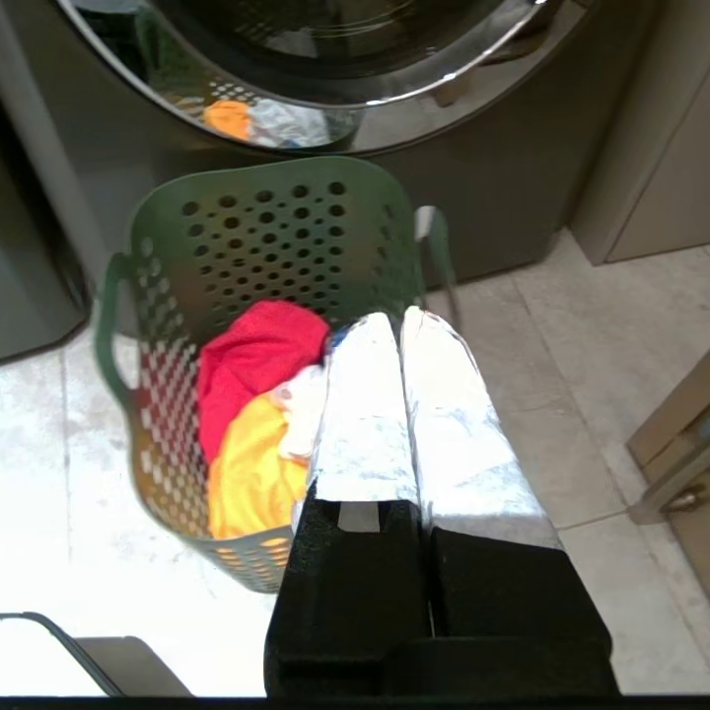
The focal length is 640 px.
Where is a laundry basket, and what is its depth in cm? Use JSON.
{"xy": [291, 230], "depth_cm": 72.2}
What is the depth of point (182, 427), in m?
0.68
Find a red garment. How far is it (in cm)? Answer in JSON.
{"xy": [269, 343], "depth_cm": 77.4}
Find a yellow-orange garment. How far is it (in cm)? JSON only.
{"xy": [256, 479], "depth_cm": 68.5}
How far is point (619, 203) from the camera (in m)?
0.90
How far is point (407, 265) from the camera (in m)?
0.62
